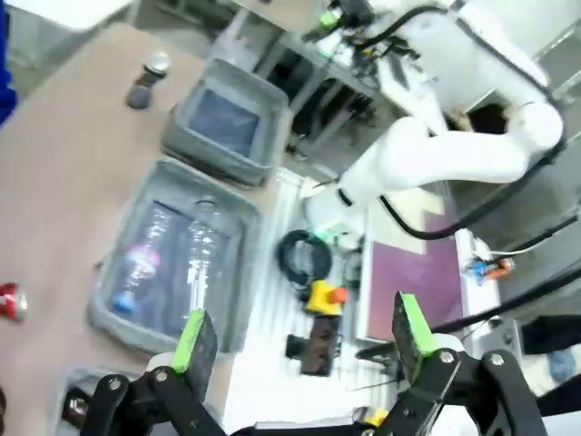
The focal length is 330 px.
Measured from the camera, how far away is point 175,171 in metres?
0.535

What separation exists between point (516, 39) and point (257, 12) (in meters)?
2.419

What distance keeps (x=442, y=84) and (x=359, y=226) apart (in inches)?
103.51

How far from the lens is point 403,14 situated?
615 millimetres

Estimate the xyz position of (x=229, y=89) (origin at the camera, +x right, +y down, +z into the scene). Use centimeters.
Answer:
(-15.9, -34.2, 78.9)

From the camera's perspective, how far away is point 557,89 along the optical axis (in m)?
2.042

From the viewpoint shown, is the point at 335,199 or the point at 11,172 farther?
the point at 335,199

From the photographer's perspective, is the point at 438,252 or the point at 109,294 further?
the point at 438,252

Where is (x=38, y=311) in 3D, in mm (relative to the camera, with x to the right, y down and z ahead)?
(-375, 131, 373)

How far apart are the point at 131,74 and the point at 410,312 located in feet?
2.628

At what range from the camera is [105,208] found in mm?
511

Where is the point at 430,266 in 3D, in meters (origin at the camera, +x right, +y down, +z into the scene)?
(0.448, 0.140, 0.989)

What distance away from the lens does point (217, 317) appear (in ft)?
1.716

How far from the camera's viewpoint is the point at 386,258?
3.173ft

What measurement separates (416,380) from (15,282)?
53.6cm

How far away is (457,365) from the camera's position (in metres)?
0.089

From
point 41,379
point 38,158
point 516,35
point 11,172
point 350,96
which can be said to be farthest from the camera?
point 516,35

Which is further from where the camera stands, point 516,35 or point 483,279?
point 516,35

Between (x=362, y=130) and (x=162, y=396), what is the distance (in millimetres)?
2966

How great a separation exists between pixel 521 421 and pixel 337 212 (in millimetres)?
824

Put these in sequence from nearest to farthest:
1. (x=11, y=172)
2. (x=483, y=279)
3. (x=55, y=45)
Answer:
(x=11, y=172) → (x=55, y=45) → (x=483, y=279)

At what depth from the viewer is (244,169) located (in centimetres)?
64.2

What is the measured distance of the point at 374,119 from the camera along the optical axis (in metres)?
3.075
